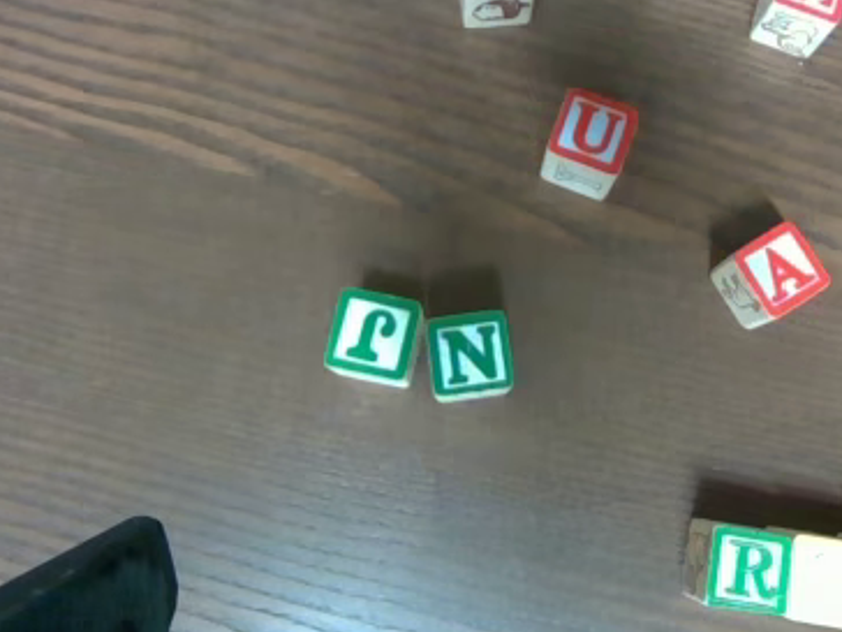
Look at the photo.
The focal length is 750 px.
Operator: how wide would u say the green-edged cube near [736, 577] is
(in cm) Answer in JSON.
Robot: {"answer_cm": 3}
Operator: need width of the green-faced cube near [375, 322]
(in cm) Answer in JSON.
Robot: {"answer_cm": 3}
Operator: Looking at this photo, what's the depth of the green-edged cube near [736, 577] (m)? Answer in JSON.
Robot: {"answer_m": 0.27}
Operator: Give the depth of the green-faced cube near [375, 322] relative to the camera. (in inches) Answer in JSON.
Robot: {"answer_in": 11}
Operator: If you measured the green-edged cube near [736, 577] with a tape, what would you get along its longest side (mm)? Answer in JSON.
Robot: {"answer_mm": 40}
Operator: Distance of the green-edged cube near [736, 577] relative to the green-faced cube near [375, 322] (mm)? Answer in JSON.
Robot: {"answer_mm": 158}
